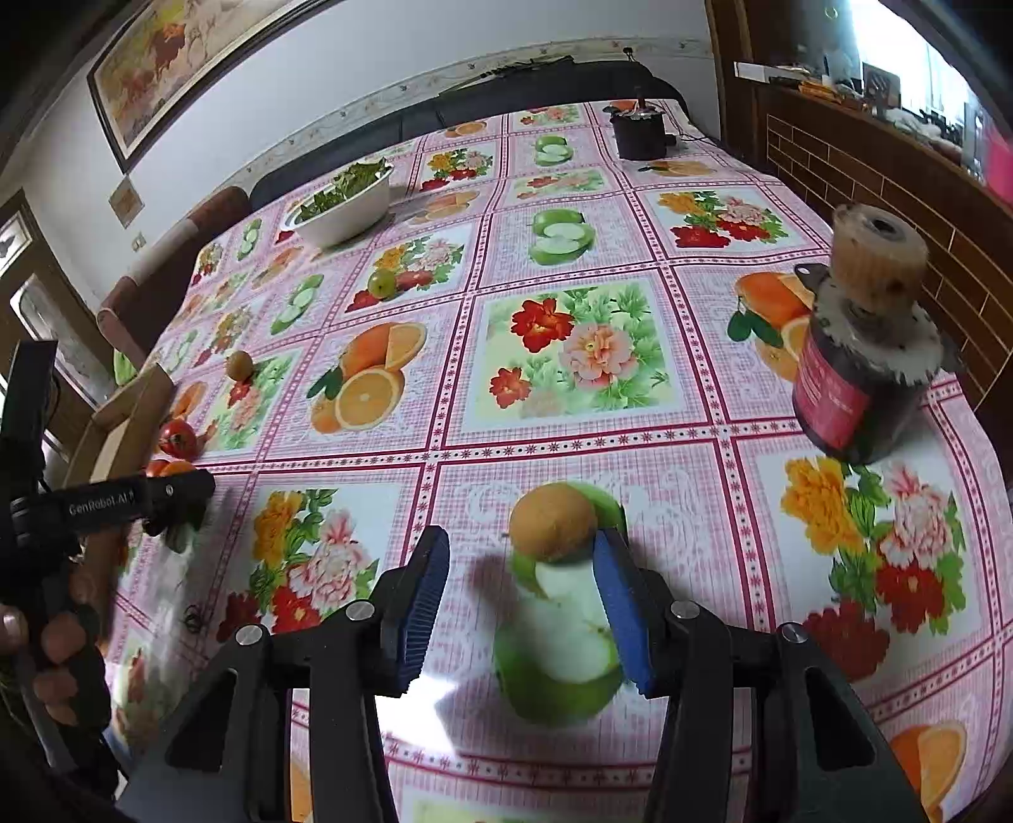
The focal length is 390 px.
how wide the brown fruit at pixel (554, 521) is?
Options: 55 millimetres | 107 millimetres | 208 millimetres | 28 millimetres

28 millimetres

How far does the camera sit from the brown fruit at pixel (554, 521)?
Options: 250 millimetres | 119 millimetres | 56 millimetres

119 millimetres

